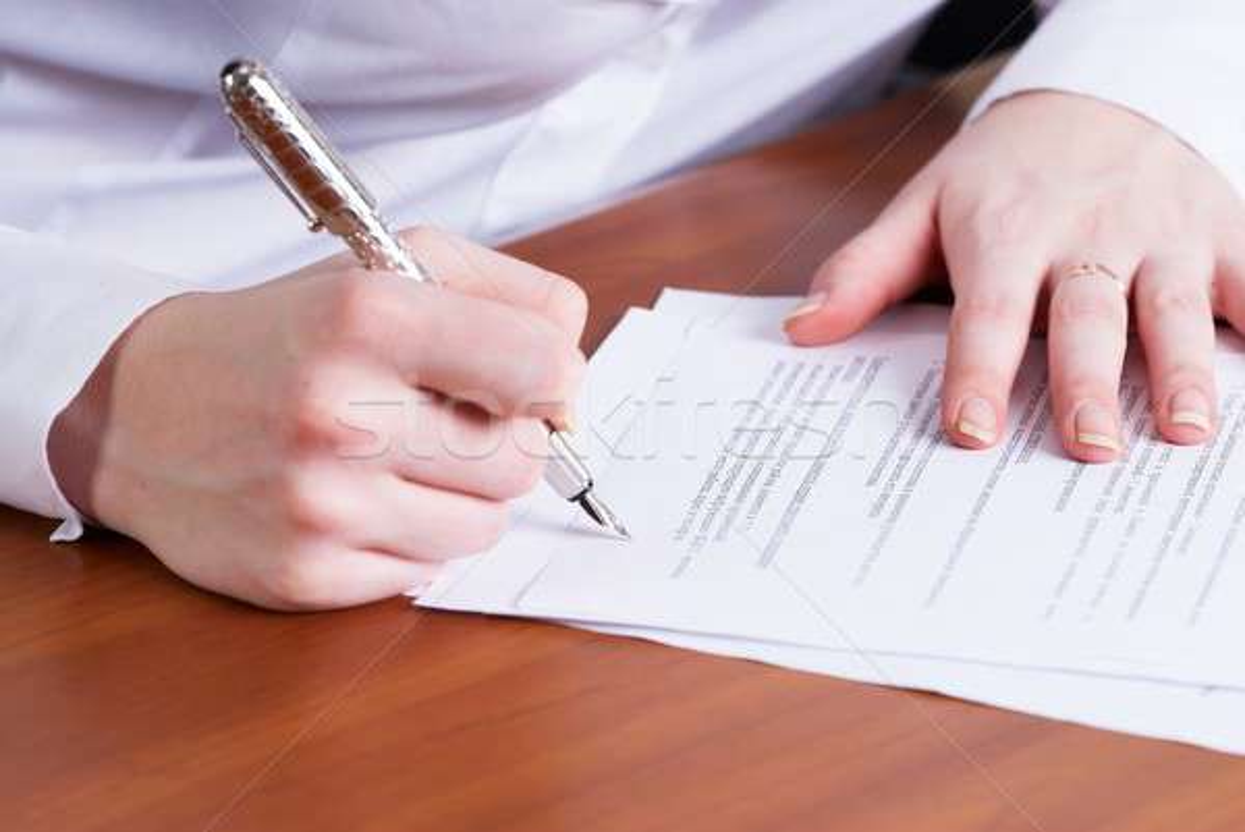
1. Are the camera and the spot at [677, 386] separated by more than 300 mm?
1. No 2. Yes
2
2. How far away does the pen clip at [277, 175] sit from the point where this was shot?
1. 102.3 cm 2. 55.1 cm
2
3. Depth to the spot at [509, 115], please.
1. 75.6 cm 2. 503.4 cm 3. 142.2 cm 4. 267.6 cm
1
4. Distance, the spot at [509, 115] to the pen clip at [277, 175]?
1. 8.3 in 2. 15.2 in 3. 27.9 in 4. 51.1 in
1
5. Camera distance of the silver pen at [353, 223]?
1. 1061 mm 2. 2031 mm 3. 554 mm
3
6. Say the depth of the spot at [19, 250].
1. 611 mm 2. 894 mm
1
